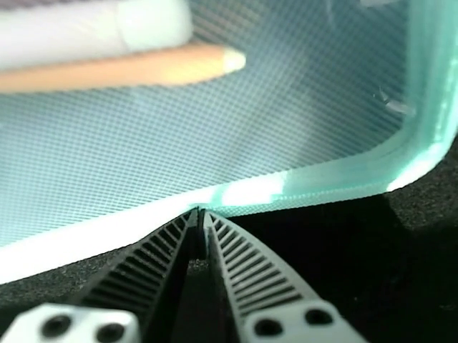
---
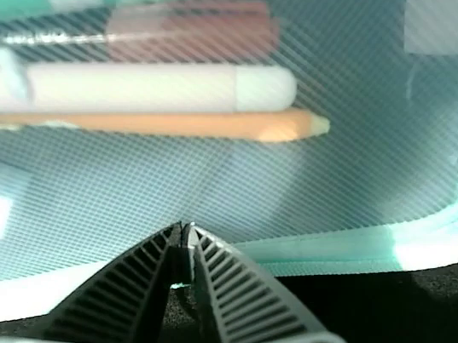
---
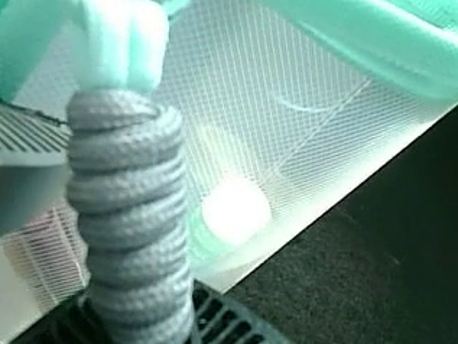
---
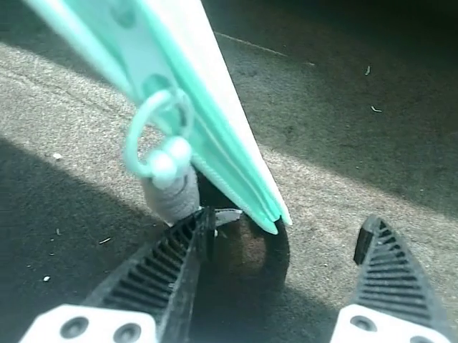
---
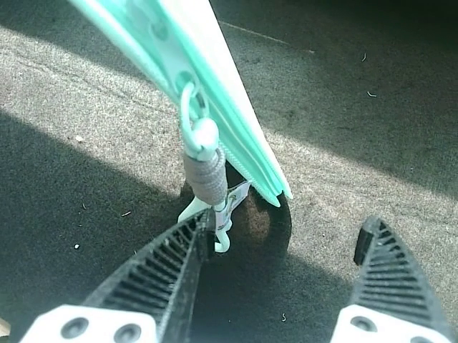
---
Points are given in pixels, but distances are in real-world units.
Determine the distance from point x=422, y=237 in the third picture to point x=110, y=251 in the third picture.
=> My estimate is 300 mm.
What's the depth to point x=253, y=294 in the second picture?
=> It's 105 mm away.
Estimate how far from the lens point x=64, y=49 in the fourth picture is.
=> It's roughly 319 mm from the lens.
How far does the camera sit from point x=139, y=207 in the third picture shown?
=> Close to 97 mm.
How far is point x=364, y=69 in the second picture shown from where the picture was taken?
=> Estimated at 128 mm.
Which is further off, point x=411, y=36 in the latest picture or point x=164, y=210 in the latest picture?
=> Point x=411, y=36 in the latest picture is further.
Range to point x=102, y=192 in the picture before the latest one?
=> Maybe 258 mm.
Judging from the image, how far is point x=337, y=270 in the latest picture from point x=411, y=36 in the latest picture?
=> The distance is about 247 mm.
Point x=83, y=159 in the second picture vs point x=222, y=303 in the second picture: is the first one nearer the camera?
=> no
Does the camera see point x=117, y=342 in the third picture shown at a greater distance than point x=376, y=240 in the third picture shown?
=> no
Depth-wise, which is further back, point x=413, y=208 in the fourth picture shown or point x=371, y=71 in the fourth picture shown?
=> Point x=371, y=71 in the fourth picture shown, by depth.
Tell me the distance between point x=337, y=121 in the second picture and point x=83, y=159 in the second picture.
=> About 90 mm apart.
